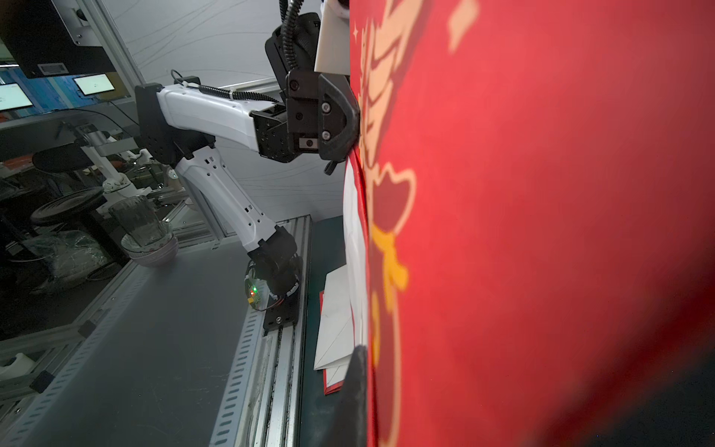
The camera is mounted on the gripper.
1. depth from camera for the spot at pixel (354, 406)
Use centimeters. Leave out the unit.
6.5
2. how far away is the spot at pixel (91, 57) from the camera in this shot
Use centimeters. Leave out the unit.
64.2
3. For this image, is the spot at pixel (313, 320) less than 20 cm away from the camera? Write 1 for yes and 0 for no.
0
4. Estimate the distance between the camera and the spot at pixel (72, 388). Use centimeters. Leave out the unit.
47.6
5. What's the straight distance from the spot at pixel (72, 388) over to the spot at pixel (313, 320), in centimeters? Leave out the unit.
45.7
6. i need the depth for the spot at pixel (235, 76)
Use centimeters. Leave out the unit.
64.1
7. Estimate the camera's range to the spot at pixel (174, 367). Use centimeters. Leave out the unit.
48.0
8. distance from the spot at pixel (91, 57) to the spot at pixel (354, 406), in centimeters? Leave out the unit.
100.3
